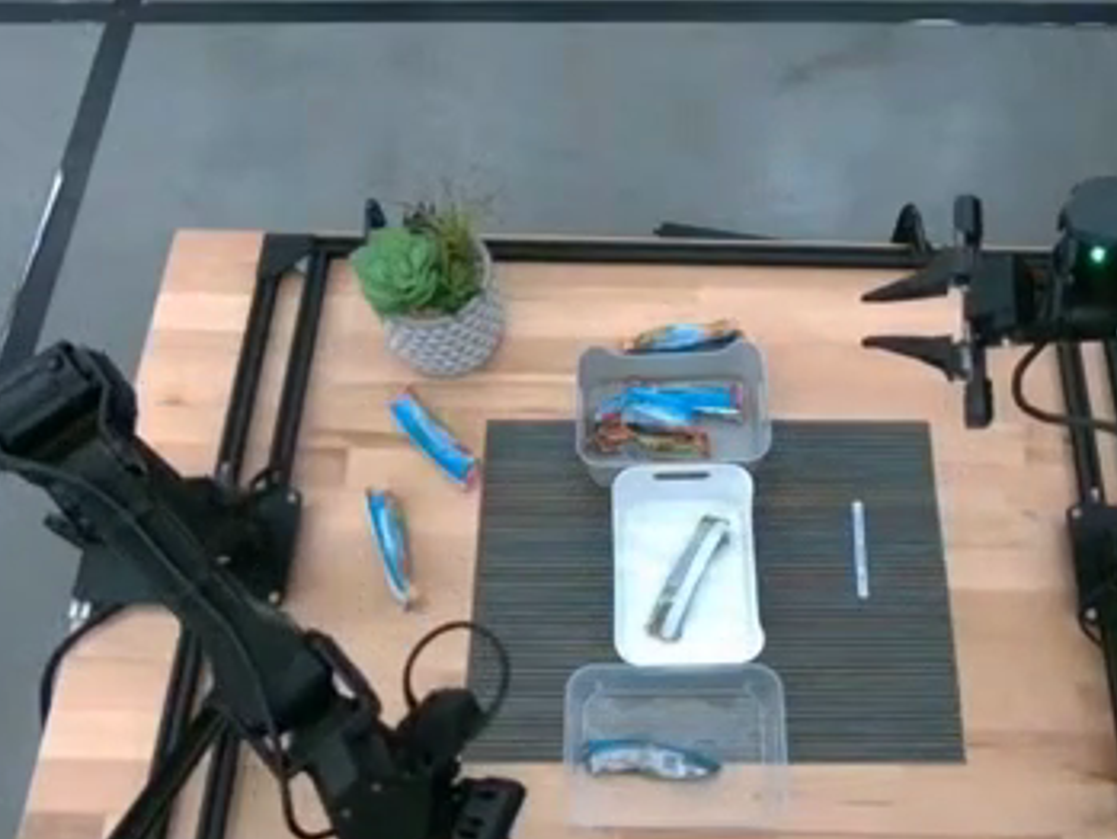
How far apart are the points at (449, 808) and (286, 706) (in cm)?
15.5
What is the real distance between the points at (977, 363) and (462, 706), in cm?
48.7
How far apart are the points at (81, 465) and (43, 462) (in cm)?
8.5
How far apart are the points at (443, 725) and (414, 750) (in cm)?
3.1
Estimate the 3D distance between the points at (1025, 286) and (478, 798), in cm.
55.1
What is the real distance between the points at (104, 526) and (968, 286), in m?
0.648
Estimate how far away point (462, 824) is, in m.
0.733
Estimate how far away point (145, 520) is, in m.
0.658
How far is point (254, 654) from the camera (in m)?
0.680
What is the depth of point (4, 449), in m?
0.673
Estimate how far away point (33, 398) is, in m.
0.675
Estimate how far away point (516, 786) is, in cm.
74.2
